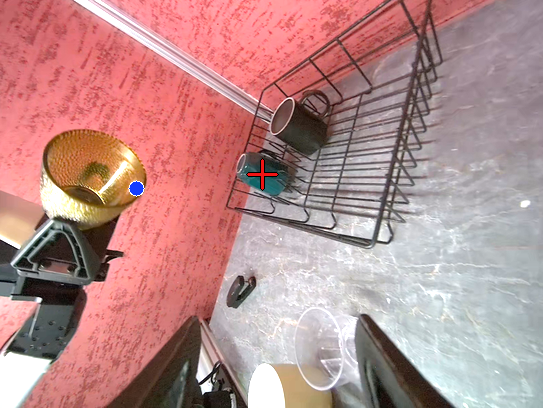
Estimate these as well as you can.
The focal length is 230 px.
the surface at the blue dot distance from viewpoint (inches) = 8.7
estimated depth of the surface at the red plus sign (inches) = 21.1
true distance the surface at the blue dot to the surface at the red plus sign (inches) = 13.3
